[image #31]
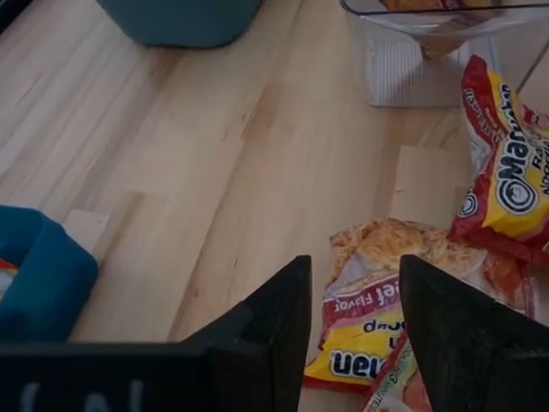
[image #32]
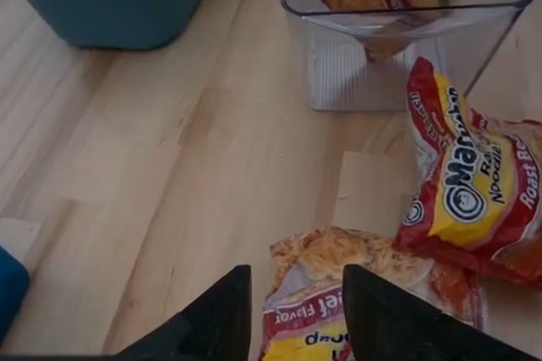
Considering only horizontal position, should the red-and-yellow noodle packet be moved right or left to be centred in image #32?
left

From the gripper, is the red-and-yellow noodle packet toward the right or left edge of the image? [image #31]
right

